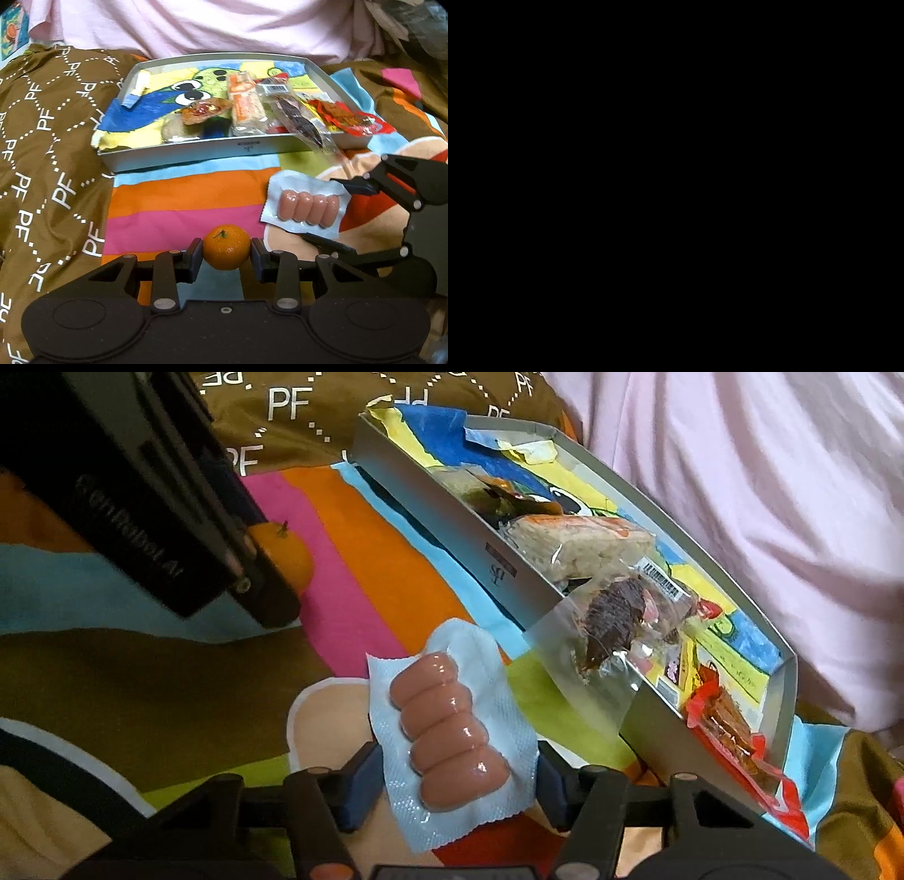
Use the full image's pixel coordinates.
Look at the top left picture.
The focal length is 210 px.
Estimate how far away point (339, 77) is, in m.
0.34
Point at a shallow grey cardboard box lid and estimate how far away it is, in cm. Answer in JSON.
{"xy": [195, 151], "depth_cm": 21.8}
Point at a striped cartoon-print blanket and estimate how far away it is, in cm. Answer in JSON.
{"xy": [182, 196], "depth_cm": 21.4}
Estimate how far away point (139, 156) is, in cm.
21.1
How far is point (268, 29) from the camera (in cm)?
36.0
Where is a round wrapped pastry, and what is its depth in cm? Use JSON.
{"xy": [204, 110], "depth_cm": 23.5}
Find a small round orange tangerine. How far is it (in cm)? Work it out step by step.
Position in the image: (226, 247)
Edge pixels: (226, 224), (226, 270)
Size in pixels = 270 - 224 = 46 px
Real size: about 3.2 cm
Distance = focal length * real size / size in pixels = 210 * 3.2 / 46 = 14.6 cm
